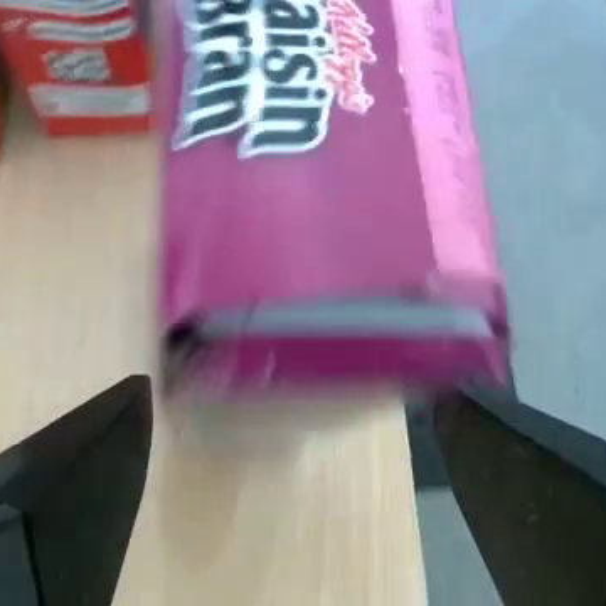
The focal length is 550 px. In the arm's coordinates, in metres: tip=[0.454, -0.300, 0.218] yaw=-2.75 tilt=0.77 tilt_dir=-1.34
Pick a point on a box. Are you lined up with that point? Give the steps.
Box: pixel (330, 160)
Spot straight below the gripper: (296, 397)
Error right in the picture ≈ -0.010 m, after correcting for the viewing angle (in raw pixels, the point is right of the landing spot)
Error up in the picture ≈ 0.013 m
Picture right, in the arm's axes = (cos(yaw), sin(yaw)) = (cos(-2.75), sin(-2.75)) = (-0.924, -0.382)
Picture up, in the arm's axes = (-sin(yaw), cos(yaw)) = (0.382, -0.924)
Move = error right × picture right + error up × picture up = -0.010 × (-0.924, -0.382) + 0.013 × (0.382, -0.924) = (0.014, -0.008) m
Goal = tip + move = (0.454, -0.300) + (0.014, -0.008) = (0.468, -0.308) m
Length of the move = √(0.014² + (-0.008)²) = 0.016 m
Lined up (within 0.02 m)? 0.016 < 0.02, so yes
